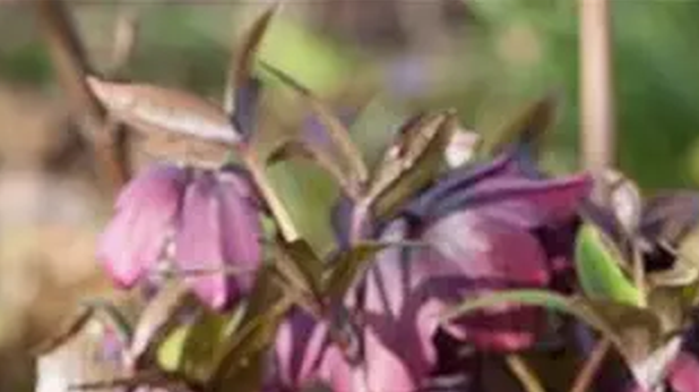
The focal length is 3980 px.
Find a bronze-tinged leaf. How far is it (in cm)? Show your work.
Location: (168, 114)
Edge pixels: (87, 82), (245, 139)
Apparent size = sqrt((245 - 87)**2 + (139 - 82)**2) = 168 px
True size ~ 3.4 cm
Depth = focal length * true size / apparent size = 3980 * 3.4 / 168 = 80.5 cm
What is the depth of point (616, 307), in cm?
74.8
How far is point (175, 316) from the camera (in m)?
0.80
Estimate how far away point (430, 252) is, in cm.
77.6
